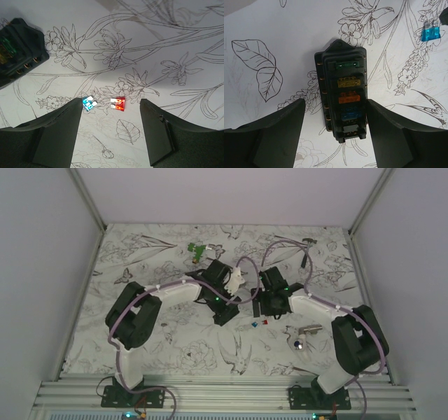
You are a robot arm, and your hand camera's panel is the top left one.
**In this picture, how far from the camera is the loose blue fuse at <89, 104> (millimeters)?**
186

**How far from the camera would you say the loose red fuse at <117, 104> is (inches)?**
7.2

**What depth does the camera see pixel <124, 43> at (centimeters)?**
15.1

